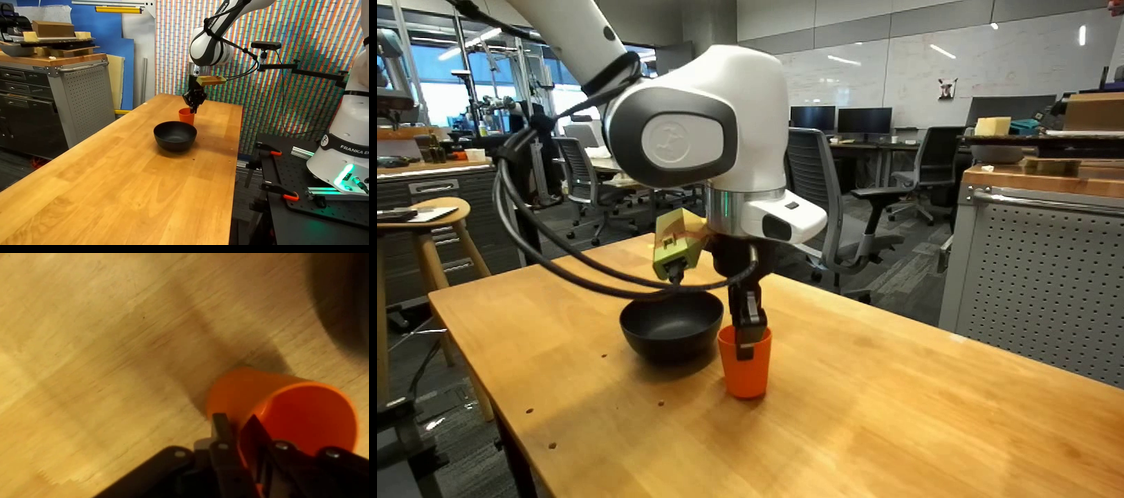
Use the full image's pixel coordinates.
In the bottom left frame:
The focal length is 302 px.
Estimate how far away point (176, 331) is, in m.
0.223
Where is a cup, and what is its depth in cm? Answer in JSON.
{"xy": [311, 412], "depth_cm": 20.3}
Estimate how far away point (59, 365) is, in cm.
22.7
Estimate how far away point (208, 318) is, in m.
0.221
